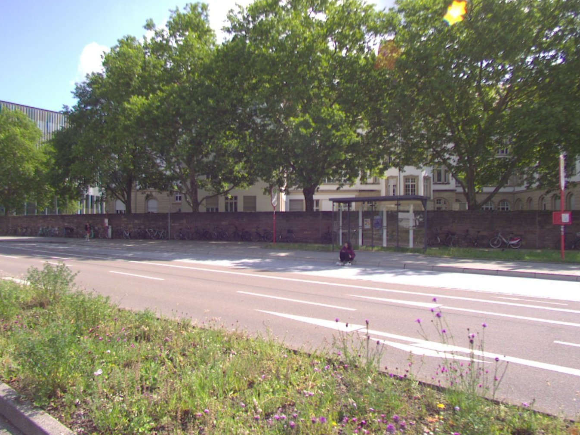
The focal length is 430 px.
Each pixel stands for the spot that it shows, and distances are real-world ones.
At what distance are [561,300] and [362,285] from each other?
434 centimetres

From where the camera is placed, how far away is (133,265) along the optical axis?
16833mm

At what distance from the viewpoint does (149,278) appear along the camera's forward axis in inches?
464

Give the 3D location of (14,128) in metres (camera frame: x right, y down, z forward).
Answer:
(-34.73, -10.96, 52.18)

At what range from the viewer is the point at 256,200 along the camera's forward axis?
146 feet

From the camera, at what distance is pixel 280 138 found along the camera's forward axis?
26.7 metres

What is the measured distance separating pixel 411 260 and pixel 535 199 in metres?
48.3

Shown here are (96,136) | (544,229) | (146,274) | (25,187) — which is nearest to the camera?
(146,274)

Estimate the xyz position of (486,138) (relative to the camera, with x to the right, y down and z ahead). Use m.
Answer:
(11.94, -4.65, 26.78)

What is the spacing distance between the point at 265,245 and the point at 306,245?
10.4ft

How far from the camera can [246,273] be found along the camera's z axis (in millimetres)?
14399

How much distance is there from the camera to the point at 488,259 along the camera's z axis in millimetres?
16411

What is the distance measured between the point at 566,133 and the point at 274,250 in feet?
49.4

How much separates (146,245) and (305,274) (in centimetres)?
1859

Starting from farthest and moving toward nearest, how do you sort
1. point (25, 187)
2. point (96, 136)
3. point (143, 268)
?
point (25, 187) → point (96, 136) → point (143, 268)

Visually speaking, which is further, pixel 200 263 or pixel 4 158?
pixel 4 158

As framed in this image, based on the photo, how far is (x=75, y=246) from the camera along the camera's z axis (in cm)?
3251

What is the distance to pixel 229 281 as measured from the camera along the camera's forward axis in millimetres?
11663

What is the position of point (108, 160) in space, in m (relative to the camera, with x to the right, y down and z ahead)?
(-14.56, -4.43, 33.55)

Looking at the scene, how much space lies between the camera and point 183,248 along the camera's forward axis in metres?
25.3

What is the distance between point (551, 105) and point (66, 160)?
33109 mm

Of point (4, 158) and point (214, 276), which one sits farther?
point (4, 158)

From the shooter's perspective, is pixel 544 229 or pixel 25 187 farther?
pixel 25 187
